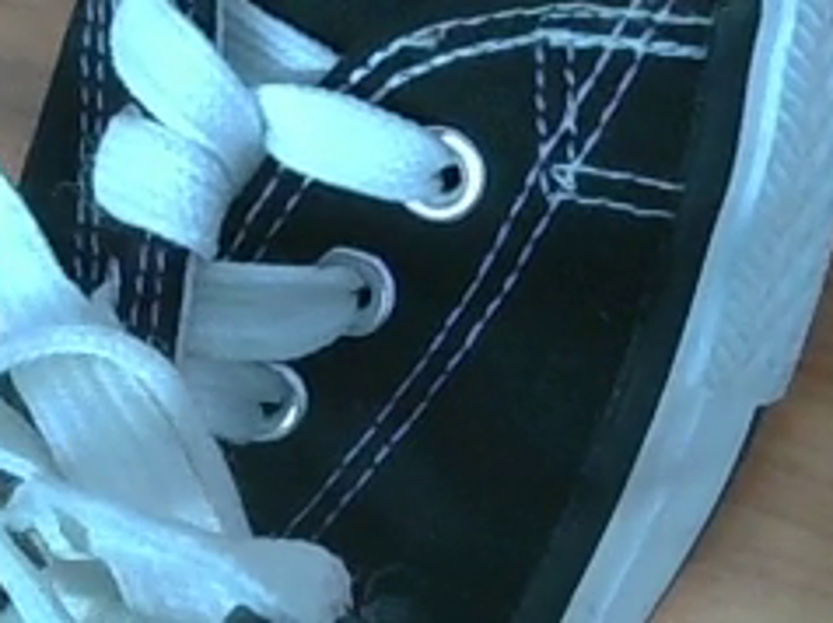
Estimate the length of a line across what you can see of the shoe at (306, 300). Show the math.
Actual size ≈ 8.7 cm
Opposite edges: (46, 105), (670, 574)
Size in pixels = √((670 - 46)² + (574 - 105)²) = 781 px
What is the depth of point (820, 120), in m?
0.129
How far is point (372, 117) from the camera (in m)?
0.134
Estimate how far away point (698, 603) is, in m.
0.148
